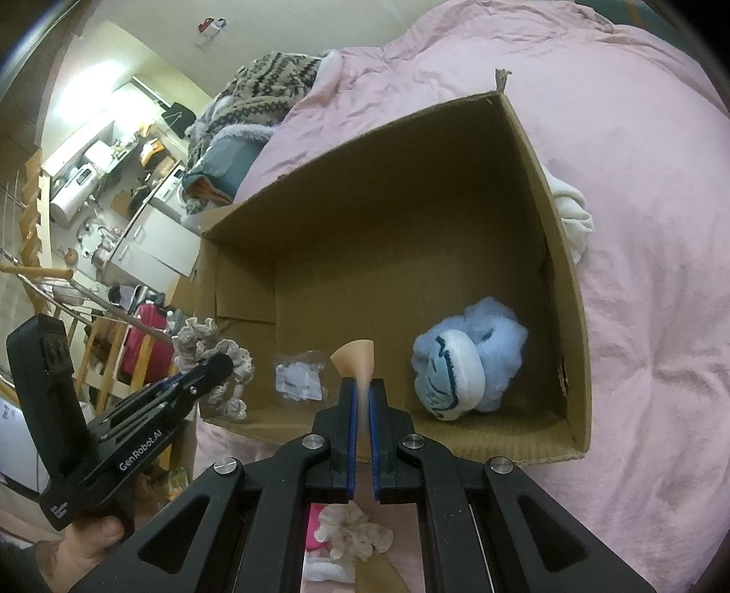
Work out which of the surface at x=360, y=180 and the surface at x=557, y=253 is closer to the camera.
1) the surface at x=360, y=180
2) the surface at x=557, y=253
2)
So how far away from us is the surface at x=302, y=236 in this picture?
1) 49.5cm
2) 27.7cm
2)
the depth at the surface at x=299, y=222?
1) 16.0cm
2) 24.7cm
2)
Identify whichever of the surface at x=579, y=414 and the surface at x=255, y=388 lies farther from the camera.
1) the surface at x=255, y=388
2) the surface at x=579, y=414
1)
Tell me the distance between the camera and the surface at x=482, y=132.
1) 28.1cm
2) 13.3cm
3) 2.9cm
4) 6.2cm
2)
